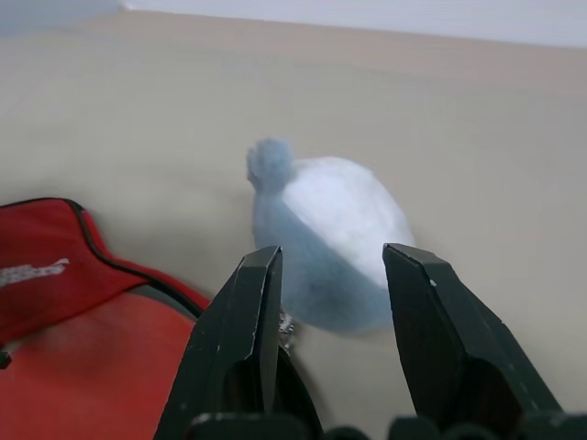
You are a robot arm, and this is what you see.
What depth would a depth sensor at the camera report for the surface at (298, 257)? No need to be exact.
14 cm.
Please tell me the depth of the surface at (109, 368) as seen from the camera. No need to be exact.
16 cm.
how far away is the surface at (290, 346) from the camera in this shot
No need to be exact.
17 cm.
What's the range from the camera to the surface at (27, 204)? No need to be exact.
24 cm.
Does the surface at (97, 263) appear closer to the camera than the surface at (274, 174) in this picture?
No.
Is the surface at (448, 291) more than 4 cm from where the picture was taken?
Yes.
